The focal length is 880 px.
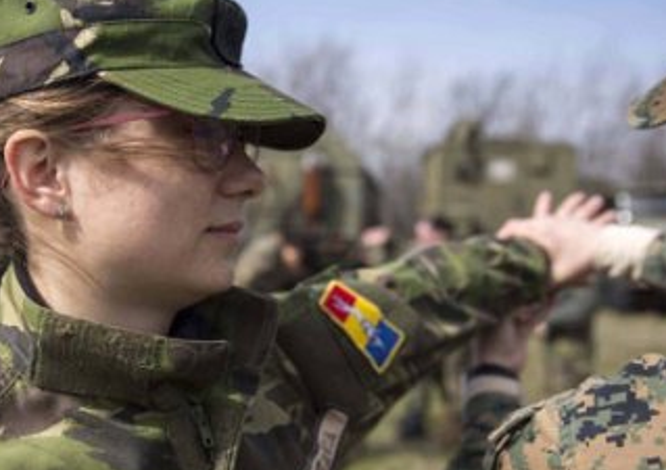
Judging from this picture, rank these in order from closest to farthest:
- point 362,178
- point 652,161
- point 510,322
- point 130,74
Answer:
point 130,74
point 510,322
point 362,178
point 652,161

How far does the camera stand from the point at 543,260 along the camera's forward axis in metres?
2.20

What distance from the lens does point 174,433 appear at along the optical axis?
1400 millimetres

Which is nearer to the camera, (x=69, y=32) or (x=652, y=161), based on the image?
(x=69, y=32)

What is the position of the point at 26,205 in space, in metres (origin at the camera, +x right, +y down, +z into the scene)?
(-0.52, -0.05, 1.45)

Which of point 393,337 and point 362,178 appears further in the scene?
point 362,178

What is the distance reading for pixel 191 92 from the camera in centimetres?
135

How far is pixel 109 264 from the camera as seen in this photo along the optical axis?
143 cm

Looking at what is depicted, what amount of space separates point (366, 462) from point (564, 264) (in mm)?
5392

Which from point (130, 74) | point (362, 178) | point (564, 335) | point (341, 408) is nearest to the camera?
point (130, 74)

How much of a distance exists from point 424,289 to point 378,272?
0.36 feet

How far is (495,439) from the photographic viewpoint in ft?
4.66

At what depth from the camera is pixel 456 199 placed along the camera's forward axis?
15.4 metres

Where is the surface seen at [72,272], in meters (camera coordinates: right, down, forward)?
(-0.45, 0.06, 1.47)

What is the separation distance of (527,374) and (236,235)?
35.0ft

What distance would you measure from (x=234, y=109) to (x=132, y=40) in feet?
0.67

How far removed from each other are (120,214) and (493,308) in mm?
1005

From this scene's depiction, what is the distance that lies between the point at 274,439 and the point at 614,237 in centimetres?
106

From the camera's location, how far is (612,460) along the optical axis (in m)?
1.25

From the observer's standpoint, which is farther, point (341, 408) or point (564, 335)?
point (564, 335)

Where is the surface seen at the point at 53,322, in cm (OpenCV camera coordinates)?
(-44, 14, 133)

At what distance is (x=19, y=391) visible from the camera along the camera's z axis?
4.35ft

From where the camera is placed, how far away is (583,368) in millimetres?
7619
